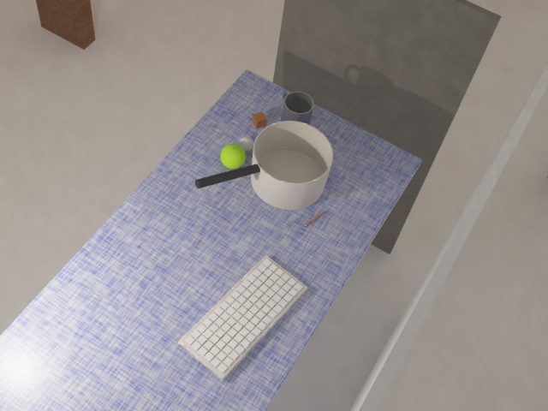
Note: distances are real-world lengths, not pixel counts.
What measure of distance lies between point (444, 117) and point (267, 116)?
0.531 m

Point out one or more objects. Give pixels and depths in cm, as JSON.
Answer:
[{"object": "pot", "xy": [285, 162], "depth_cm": 190.2}, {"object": "mug", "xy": [297, 105], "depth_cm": 197.0}]

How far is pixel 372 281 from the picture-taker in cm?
265.9

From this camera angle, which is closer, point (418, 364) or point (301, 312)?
point (301, 312)

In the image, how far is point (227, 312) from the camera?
1628 millimetres

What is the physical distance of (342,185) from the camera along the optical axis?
188.3 cm

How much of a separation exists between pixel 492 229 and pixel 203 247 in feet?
4.992

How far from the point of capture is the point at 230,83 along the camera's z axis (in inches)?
123.87

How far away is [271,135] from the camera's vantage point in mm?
1859

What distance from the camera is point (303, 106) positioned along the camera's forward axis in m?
1.965

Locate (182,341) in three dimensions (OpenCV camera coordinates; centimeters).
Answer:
(-20.0, 29.8, 157.8)

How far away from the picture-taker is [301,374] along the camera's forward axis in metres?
2.426

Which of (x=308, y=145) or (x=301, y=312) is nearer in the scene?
(x=301, y=312)

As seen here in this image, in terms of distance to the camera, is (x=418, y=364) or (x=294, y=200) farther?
(x=418, y=364)

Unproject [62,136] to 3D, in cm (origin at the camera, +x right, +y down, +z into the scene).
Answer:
(-85.0, -27.6, 288.6)

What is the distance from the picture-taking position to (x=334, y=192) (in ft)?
6.129

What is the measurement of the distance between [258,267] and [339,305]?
0.955 m

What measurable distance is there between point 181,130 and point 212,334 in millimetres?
1516
